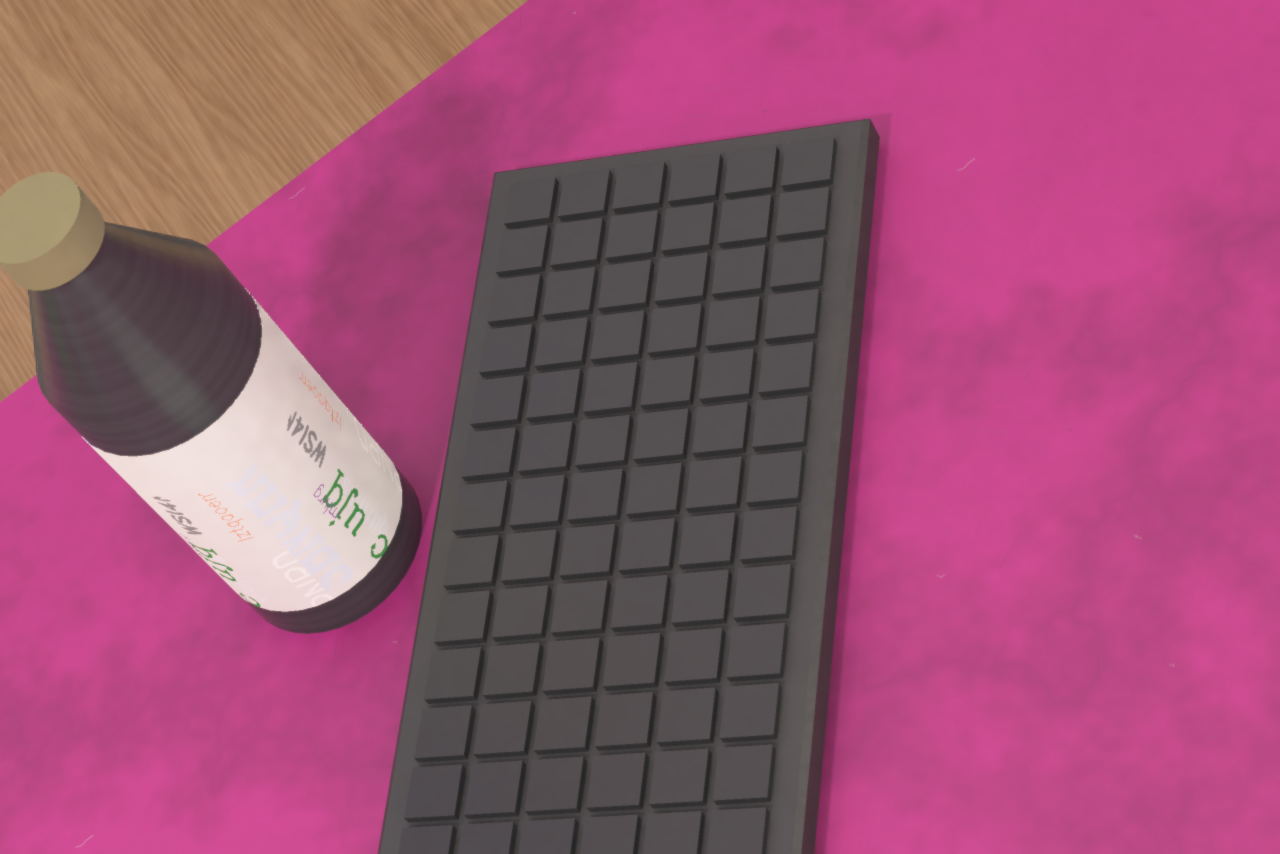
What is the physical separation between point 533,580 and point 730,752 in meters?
0.093

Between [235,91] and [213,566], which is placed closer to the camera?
[213,566]

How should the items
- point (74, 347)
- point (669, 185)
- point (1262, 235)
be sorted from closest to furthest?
point (74, 347)
point (1262, 235)
point (669, 185)

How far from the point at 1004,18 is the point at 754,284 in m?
0.126

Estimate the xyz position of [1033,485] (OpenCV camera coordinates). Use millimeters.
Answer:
(113, 17, 870)

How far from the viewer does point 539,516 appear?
2.982 feet

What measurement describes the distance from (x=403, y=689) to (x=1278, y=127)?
31.2 cm

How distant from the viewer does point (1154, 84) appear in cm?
93.0

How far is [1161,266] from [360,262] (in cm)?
27.6

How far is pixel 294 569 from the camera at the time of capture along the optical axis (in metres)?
0.909

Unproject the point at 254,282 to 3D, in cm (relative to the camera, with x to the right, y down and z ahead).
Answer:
(-13.1, -4.9, 102.9)

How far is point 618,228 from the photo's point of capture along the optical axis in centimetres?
95.8

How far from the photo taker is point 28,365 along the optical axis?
7.773 ft

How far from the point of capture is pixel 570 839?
2.773ft

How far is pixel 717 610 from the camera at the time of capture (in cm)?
86.7

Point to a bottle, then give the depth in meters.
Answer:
[208,410], 0.848 meters

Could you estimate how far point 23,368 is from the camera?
237.0cm

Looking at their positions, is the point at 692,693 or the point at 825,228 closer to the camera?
the point at 692,693
